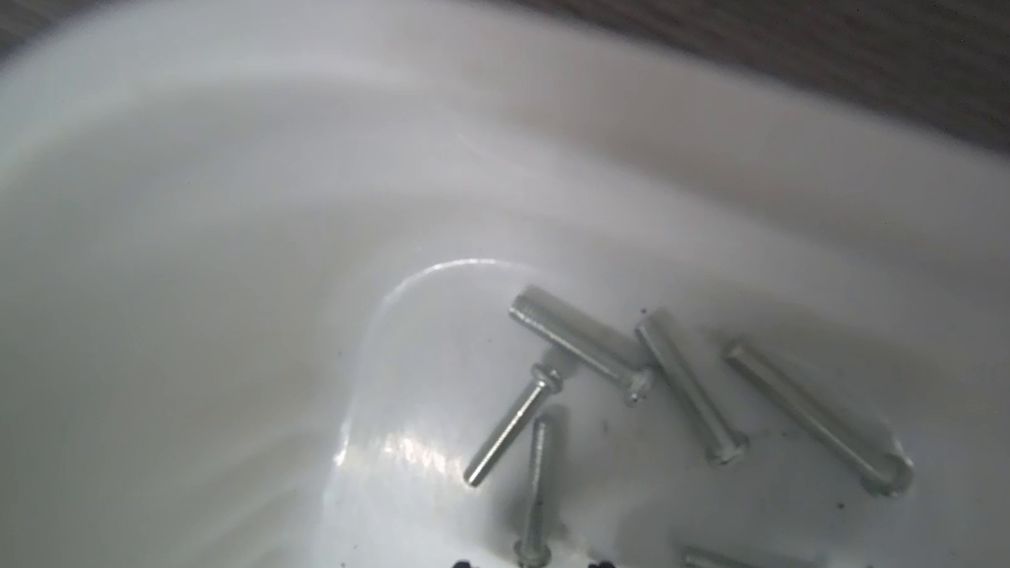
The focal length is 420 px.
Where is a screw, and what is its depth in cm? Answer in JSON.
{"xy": [548, 382], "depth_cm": 9.5}
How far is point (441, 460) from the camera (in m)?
0.103
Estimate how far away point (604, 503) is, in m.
0.099
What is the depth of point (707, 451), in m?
0.095
